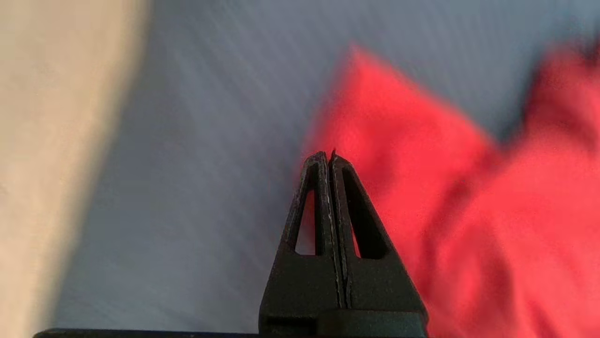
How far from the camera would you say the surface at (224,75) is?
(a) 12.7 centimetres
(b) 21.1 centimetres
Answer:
a
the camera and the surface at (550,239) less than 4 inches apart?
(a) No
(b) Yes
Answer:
a
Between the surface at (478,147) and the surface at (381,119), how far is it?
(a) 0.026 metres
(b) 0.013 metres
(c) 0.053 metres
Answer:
c
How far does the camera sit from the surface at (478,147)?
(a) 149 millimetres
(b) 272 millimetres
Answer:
a
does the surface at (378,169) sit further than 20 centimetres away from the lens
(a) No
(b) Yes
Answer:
a
